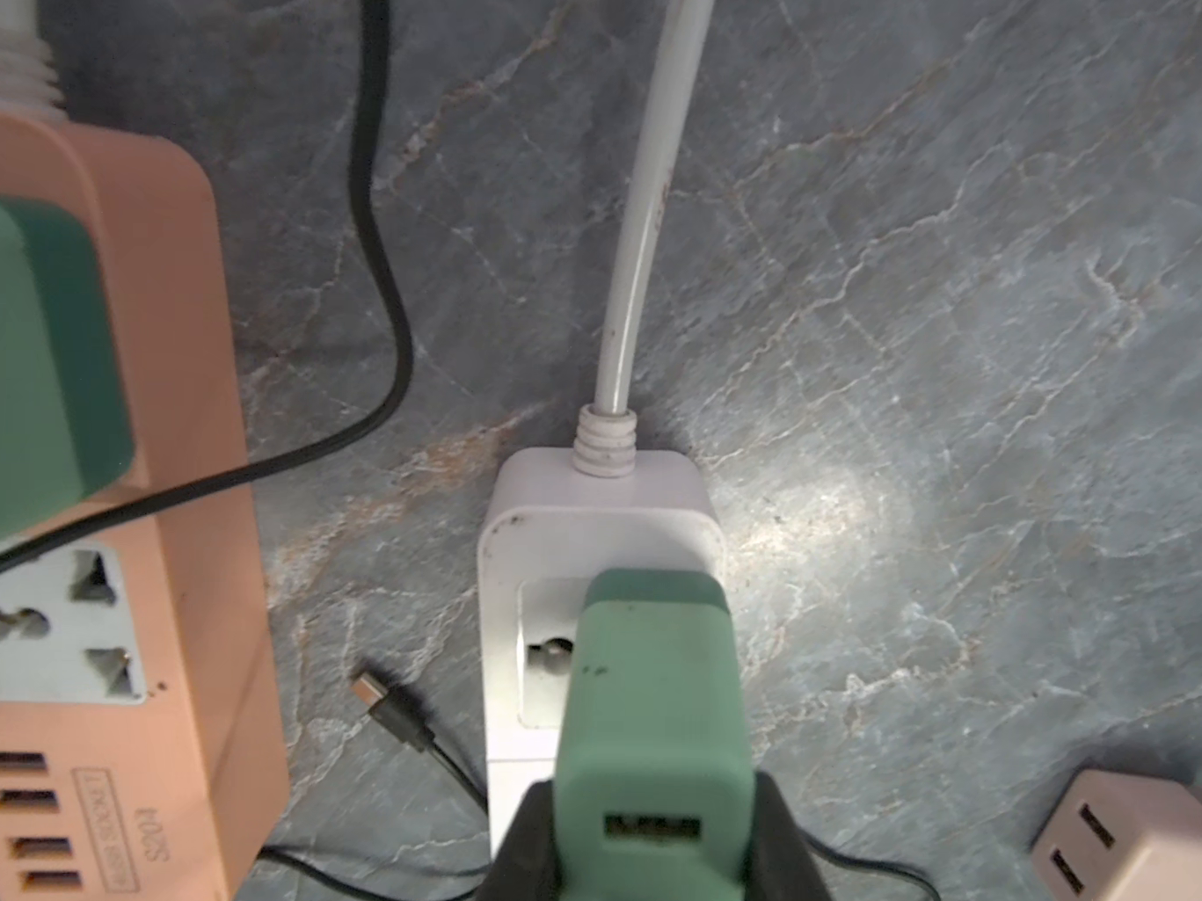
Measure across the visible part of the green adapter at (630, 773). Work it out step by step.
Physical size ≈ 2.3 cm
Opposite edges: (555, 769), (755, 781)
Size in pixels = √((755 − 555)² + (781 − 769)²) = 200 px
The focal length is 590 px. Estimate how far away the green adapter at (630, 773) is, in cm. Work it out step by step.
Distance = focal length × physical size ÷ size in pixels = 590 × 2.3 ÷ 200 = 6.8 cm
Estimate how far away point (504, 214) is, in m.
0.120
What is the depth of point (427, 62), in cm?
11.0
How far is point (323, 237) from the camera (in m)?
0.119
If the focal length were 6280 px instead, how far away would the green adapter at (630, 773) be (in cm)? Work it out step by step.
Distance = focal length × physical size ÷ size in pixels = 6280 × 2.3 ÷ 200 = 72.2 cm
